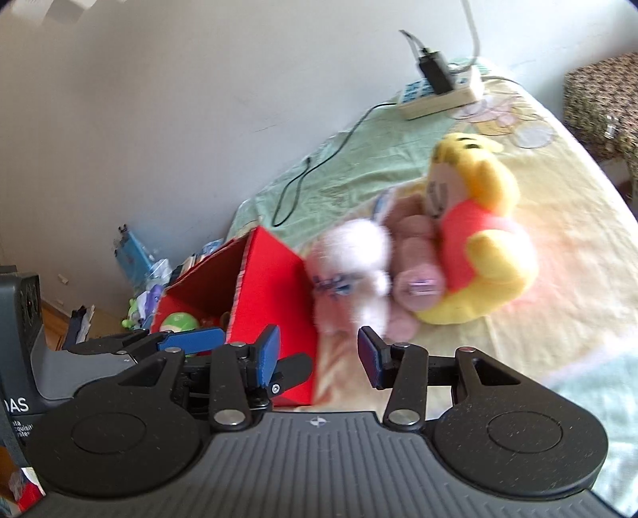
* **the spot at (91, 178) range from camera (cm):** 77
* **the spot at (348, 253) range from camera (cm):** 26
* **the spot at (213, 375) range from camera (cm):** 7
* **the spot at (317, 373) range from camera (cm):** 34
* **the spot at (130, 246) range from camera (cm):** 94
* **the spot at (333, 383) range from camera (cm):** 31
